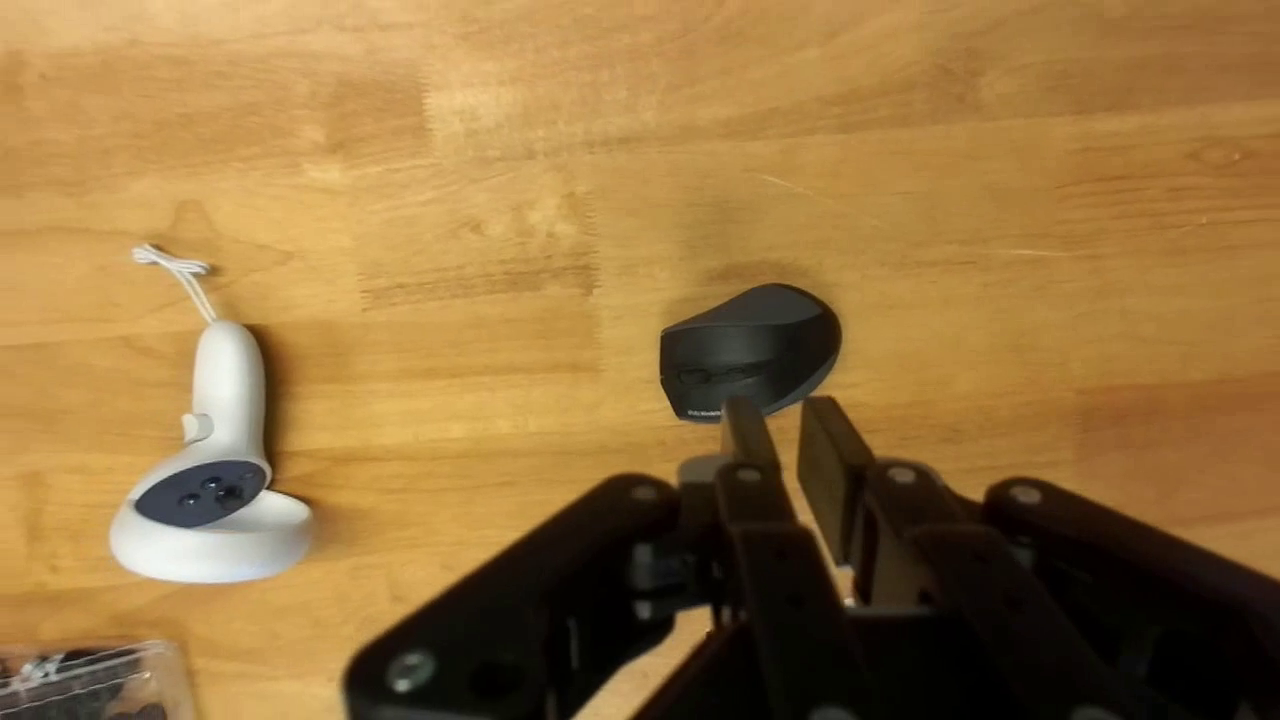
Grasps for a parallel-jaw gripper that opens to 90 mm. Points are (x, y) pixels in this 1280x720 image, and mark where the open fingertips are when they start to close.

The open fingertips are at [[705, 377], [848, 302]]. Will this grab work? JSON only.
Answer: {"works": false, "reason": "finger_hits_object"}

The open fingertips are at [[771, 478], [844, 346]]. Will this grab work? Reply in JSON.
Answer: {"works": false, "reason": "slips"}

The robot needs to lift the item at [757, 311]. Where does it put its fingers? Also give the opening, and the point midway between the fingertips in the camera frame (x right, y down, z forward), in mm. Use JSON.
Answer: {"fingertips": [[718, 284], [774, 417]], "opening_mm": 85, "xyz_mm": [60, -6, 417]}

